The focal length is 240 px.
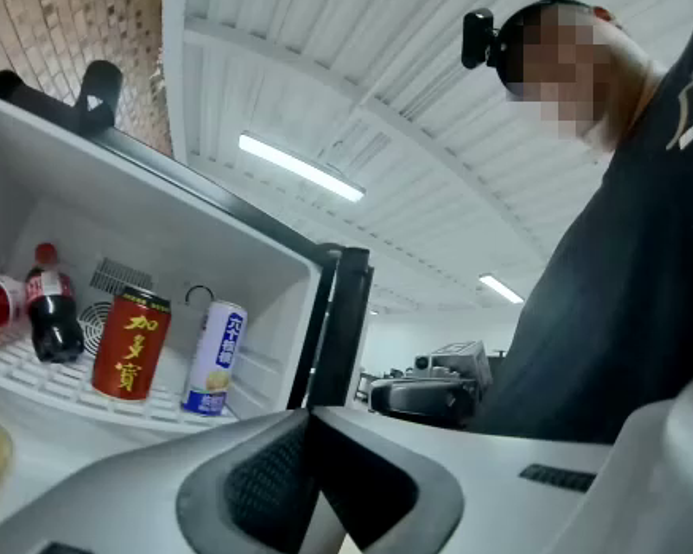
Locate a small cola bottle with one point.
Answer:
(53, 313)

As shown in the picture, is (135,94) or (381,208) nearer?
(135,94)

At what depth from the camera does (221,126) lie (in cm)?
205.5

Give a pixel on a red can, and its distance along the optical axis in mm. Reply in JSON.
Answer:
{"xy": [132, 345], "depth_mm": 171}

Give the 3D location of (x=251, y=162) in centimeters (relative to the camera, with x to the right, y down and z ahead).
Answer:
(-109.3, -139.1, 255.9)

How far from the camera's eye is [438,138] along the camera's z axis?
6.104 feet

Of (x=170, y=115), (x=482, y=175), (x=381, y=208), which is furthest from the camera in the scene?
(x=381, y=208)

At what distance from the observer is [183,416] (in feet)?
0.670

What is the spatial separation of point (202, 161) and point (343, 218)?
6.779 ft

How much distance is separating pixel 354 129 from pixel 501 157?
1283mm

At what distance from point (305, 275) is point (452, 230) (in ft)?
9.847

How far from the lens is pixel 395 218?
2.989 meters

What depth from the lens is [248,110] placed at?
1.860 metres

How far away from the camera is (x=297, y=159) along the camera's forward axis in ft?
5.980

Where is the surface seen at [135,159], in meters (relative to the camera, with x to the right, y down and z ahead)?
(-0.174, -0.105, 0.144)

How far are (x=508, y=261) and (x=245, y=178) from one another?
3713 mm

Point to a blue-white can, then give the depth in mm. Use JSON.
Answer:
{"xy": [214, 357], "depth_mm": 259}

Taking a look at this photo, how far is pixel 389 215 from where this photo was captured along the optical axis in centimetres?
296.7

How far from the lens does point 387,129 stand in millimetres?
1727

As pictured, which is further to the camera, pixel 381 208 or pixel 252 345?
pixel 381 208
